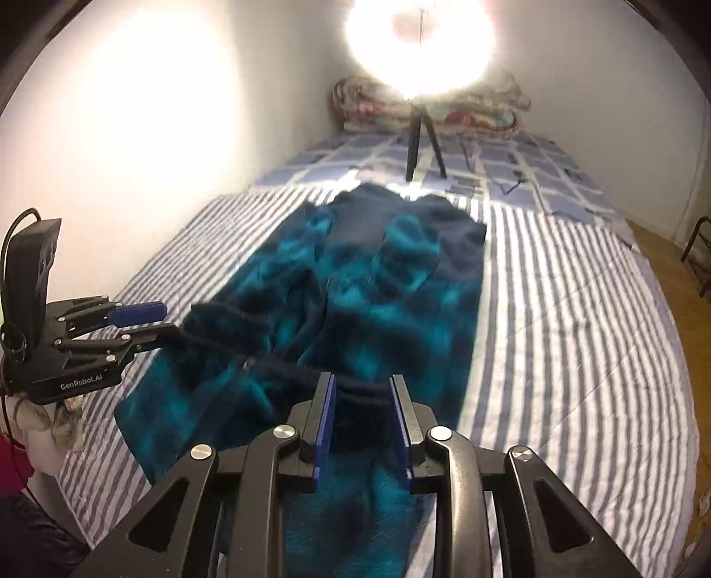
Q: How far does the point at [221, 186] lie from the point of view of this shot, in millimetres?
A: Approx. 651 millimetres.
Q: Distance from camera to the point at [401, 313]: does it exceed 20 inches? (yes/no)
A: No.
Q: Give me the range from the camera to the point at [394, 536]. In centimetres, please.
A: Approx. 13.6 centimetres.
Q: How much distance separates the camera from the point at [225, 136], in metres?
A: Approx. 0.593 metres.
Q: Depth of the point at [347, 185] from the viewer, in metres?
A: Approx. 0.561 metres.
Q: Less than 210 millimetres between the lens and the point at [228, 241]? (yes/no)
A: No.
